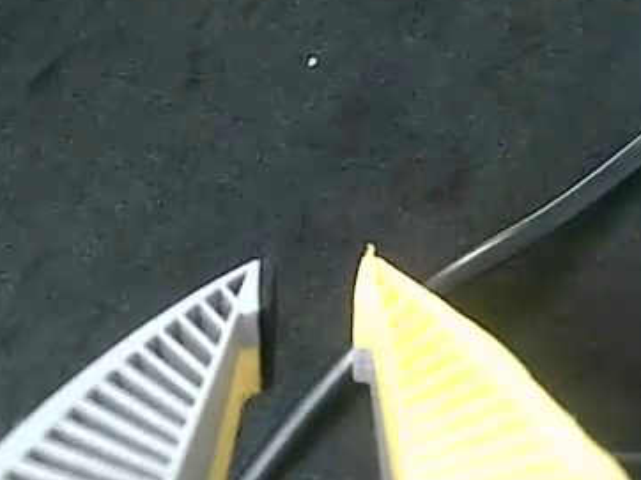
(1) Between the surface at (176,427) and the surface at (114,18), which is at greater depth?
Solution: the surface at (114,18)
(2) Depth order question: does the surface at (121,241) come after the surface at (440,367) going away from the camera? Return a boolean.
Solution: true
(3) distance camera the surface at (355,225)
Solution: 173mm
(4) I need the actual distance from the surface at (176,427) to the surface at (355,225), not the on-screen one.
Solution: 86mm
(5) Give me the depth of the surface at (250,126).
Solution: 182mm
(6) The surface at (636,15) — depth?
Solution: 171mm
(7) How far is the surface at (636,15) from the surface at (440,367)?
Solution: 103mm
